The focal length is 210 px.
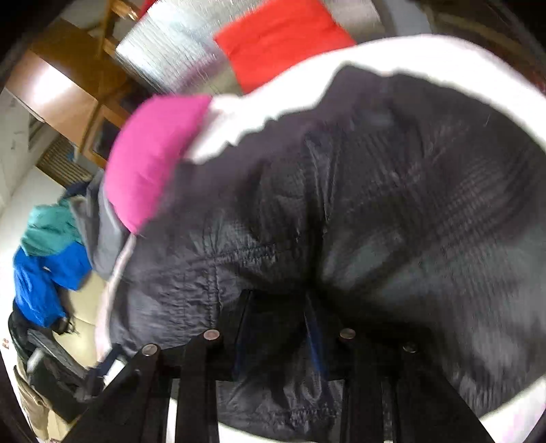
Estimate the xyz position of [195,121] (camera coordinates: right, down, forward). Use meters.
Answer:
(-0.175, -0.253, 0.372)

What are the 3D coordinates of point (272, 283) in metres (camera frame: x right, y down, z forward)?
(-0.003, 0.026, 0.125)

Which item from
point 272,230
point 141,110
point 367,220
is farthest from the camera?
point 141,110

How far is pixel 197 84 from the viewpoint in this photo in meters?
0.703

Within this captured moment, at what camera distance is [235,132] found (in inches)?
14.64

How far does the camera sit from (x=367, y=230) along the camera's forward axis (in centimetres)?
10.7

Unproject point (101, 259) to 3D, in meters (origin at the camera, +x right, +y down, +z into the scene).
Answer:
(-0.628, 0.070, 0.554)

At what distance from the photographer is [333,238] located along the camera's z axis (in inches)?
4.66

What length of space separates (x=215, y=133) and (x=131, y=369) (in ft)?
1.608

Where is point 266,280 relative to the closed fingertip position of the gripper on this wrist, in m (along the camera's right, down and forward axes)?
(-0.007, -0.012, -0.003)

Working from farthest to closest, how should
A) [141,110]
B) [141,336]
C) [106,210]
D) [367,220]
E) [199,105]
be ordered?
[106,210], [141,110], [199,105], [141,336], [367,220]

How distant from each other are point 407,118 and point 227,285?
176mm

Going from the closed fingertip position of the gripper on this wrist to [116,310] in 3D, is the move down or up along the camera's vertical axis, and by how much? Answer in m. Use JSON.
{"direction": "down", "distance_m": 0.068}

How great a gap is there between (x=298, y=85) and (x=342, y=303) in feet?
1.351

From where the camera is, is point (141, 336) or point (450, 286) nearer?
point (450, 286)

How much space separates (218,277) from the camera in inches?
5.37

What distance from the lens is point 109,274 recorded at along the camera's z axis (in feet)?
1.841

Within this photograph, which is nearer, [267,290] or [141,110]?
[267,290]

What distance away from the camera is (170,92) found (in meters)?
0.706

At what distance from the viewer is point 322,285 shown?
0.118 m

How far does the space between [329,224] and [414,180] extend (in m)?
0.061

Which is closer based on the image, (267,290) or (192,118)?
(267,290)

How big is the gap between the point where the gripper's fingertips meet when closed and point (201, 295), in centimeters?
5.5

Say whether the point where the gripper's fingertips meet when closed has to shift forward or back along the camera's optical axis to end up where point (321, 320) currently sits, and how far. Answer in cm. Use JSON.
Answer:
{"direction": "back", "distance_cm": 4.4}

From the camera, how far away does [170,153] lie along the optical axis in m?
0.391

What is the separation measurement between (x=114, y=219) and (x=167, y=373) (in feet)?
2.184
